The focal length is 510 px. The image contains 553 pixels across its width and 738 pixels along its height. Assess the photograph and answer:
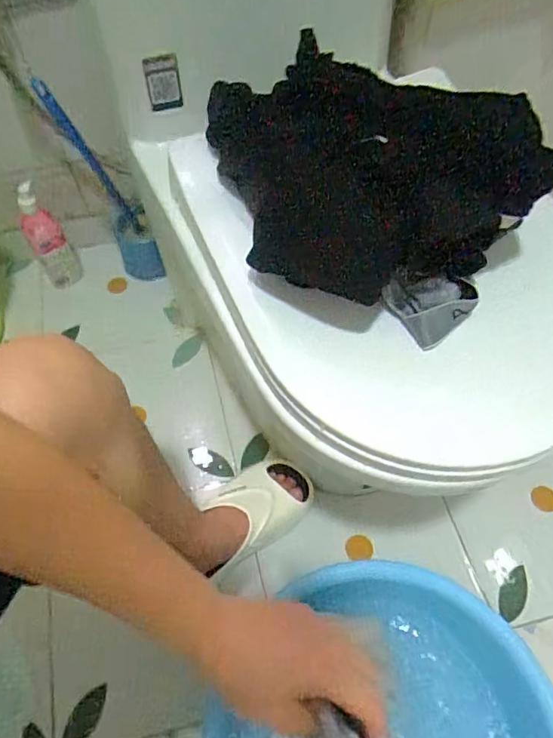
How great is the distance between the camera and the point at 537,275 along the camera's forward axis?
0.463 metres

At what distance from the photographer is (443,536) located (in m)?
0.768

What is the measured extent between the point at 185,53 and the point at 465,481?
0.724 metres

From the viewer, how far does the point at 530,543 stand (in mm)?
769

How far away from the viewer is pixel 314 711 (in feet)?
1.097

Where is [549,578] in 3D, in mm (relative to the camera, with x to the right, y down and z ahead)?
(392, 301, 743)

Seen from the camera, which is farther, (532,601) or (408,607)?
(532,601)

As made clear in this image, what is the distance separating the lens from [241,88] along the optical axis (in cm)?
50.8

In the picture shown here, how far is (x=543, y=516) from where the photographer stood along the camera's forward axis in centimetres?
79.2

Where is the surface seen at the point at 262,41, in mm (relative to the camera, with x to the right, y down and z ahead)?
(-21, -474, 736)

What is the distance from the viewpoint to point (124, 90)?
28.59 inches

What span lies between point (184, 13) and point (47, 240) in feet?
1.577

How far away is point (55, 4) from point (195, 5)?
0.614 feet

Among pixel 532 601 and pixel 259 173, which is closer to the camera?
pixel 259 173

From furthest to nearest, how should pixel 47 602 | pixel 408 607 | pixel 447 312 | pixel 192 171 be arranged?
pixel 47 602
pixel 408 607
pixel 192 171
pixel 447 312

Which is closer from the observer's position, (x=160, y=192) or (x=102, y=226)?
(x=160, y=192)

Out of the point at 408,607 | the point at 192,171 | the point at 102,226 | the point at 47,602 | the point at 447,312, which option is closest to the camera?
the point at 447,312

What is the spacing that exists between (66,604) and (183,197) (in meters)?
0.570

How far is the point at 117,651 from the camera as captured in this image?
0.688 metres

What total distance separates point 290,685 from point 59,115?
811mm

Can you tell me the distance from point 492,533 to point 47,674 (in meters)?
0.655

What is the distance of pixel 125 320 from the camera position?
1.023 meters

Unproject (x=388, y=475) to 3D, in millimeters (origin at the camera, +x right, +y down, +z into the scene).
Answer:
(92, 88, 421)
